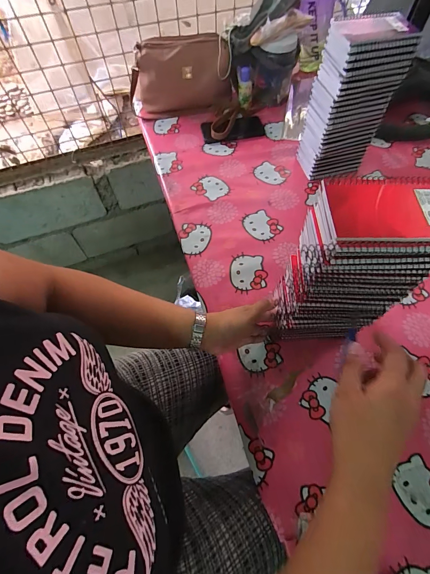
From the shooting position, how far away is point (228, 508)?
45.7 centimetres

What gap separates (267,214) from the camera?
2.195 feet

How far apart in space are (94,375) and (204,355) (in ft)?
1.05

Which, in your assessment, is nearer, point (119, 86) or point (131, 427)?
point (131, 427)

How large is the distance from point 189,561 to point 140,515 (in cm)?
23.5

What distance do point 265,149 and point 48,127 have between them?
26.47 inches

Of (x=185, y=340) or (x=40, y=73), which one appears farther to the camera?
(x=40, y=73)

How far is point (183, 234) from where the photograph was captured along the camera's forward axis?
65.0 cm

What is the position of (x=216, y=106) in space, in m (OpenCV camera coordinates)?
(0.006, -0.506, 0.824)

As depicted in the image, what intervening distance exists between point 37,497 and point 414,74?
3.701ft

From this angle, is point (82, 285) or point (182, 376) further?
point (182, 376)

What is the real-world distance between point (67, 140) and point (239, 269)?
781 mm

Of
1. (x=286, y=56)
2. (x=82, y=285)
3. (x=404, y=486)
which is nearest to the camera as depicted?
(x=82, y=285)

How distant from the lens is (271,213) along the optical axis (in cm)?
67.0

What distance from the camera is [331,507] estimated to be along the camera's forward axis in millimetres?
250

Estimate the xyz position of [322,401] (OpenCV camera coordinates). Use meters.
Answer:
(0.174, 0.183, 0.490)

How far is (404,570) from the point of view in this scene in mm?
393

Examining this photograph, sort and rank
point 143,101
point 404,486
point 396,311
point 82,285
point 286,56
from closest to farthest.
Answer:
point 82,285
point 404,486
point 396,311
point 286,56
point 143,101

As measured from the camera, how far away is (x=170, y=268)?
1554mm

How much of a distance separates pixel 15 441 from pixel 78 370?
0.236 ft

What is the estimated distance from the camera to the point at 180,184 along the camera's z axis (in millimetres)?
709

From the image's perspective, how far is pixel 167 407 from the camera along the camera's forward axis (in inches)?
20.73

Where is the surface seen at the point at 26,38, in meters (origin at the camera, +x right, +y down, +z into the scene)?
(-0.459, -0.608, 0.725)
